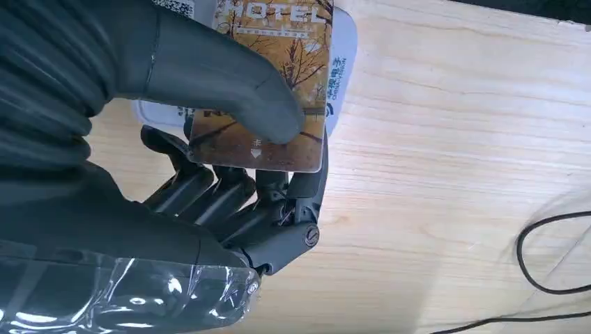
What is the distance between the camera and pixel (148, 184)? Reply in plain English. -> The z-distance from the camera to pixel (148, 184) is 24.8 centimetres.
